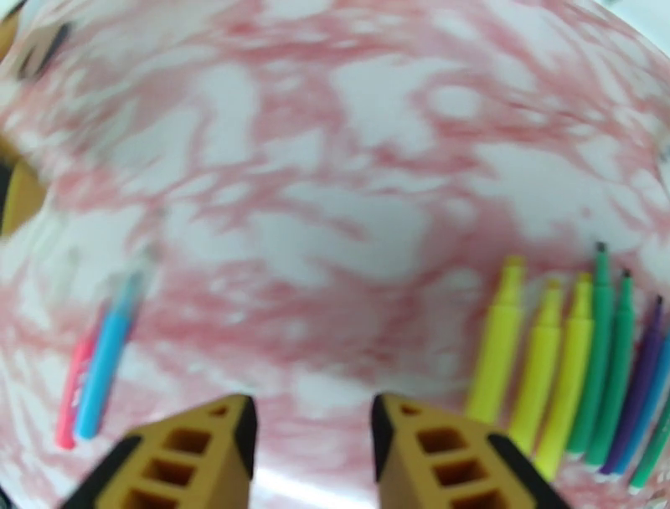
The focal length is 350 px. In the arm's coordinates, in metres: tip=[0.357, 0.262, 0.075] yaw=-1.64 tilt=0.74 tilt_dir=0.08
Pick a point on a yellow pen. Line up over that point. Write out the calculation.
Yellow pen: pixel (497, 351)
Where the gripper would land: (341, 381)
Error right in the image ≈ 0.074 m
Error up in the image ≈ 0.011 m
Image right, in the arm's axes = (cos(yaw), sin(yaw)) = (cos(-1.64), sin(-1.64)) = (-0.069, -0.998)
Image up, in the arm's axes = (-sin(yaw), cos(yaw)) = (0.998, -0.069)
Move = error right × image right + error up × image up = 0.074 × (-0.069, -0.998) + 0.011 × (0.998, -0.069) = (0.006, -0.075) m
Target = tip + move = (0.357, 0.262) + (0.006, -0.075) = (0.363, 0.187) m
Distance to move = √(0.006² + (-0.075)²) = 0.075 m
Lined up before moving (within 0.02 m)? 0.075 ≥ 0.02, so no
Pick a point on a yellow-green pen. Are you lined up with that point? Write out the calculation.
Yellow-green pen: pixel (580, 321)
Where the gripper would land: (341, 381)
Error right in the image ≈ 0.127 m
Error up in the image ≈ 0.019 m
Image right, in the arm's axes = (cos(yaw), sin(yaw)) = (cos(-1.64), sin(-1.64)) = (-0.069, -0.998)
Image up, in the arm's axes = (-sin(yaw), cos(yaw)) = (0.998, -0.069)
Move = error right × image right + error up × image up = 0.127 × (-0.069, -0.998) + 0.019 × (0.998, -0.069) = (0.010, -0.128) m
Target = tip + move = (0.357, 0.262) + (0.010, -0.128) = (0.367, 0.134) m
Distance to move = √(0.010² + (-0.128)²) = 0.128 m
Lined up (within 0.02 m)? 0.128 ≥ 0.02, so no
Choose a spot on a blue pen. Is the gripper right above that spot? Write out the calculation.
Blue pen: pixel (117, 324)
Where the gripper would land: (341, 381)
Error right in the image ≈ -0.121 m
Error up in the image ≈ 0.023 m
Image right, in the arm's axes = (cos(yaw), sin(yaw)) = (cos(-1.64), sin(-1.64)) = (-0.069, -0.998)
Image up, in the arm's axes = (-sin(yaw), cos(yaw)) = (0.998, -0.069)
Move = error right × image right + error up × image up = -0.121 × (-0.069, -0.998) + 0.023 × (0.998, -0.069) = (0.031, 0.119) m
Target = tip + move = (0.357, 0.262) + (0.031, 0.119) = (0.388, 0.381) m
Distance to move = √(0.031² + 0.119²) = 0.123 m
Lined up (within 0.02 m)? 0.123 ≥ 0.02, so no
